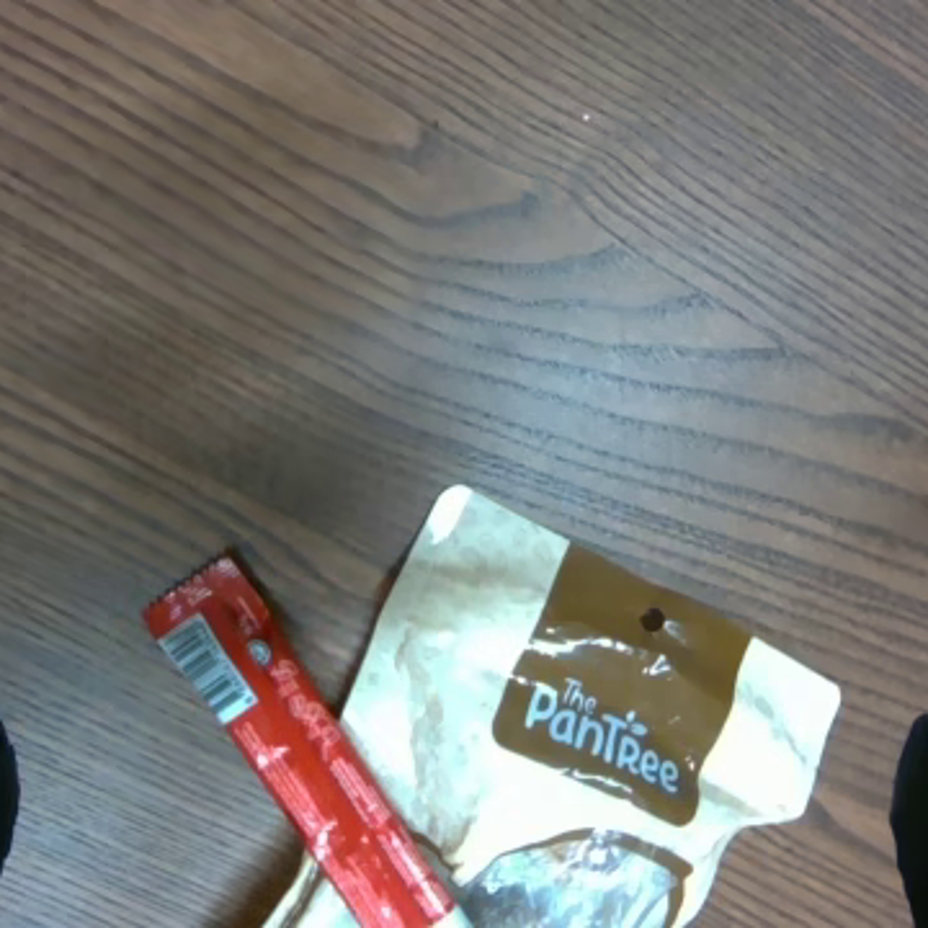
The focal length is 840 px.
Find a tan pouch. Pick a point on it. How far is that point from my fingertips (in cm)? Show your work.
Where the fingertips would meet: pixel (432, 763), depth ≈ 9.5 cm
Tan pouch: pixel (583, 730), depth ≈ 25.2 cm
Forward = object depth - fingertip depth = 25.2 - 9.5 = 15.7 cm
Right of the fingertips ≈ 4.4 cm
Down from the fingertips ≈ 4.6 cm
Distance = √(forward² + right² + down²) = √(15.7² + 4.4² + 4.6²) = 16.9 cm
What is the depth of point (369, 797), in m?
0.25
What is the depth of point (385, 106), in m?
0.24
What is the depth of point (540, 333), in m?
0.26
